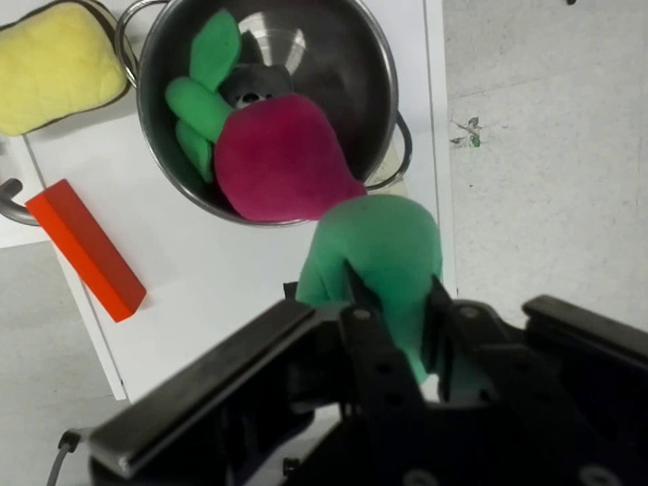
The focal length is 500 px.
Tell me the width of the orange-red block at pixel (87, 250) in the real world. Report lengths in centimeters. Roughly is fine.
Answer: roughly 3cm
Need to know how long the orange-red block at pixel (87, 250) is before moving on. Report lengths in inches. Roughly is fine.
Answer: It's 3in long.
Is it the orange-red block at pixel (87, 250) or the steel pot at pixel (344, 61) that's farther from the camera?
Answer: I'd go with the orange-red block.
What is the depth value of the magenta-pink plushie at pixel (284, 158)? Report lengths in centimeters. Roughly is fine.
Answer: It's about 22cm away.
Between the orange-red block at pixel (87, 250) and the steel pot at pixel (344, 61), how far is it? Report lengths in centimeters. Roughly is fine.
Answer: Roughly 18cm.
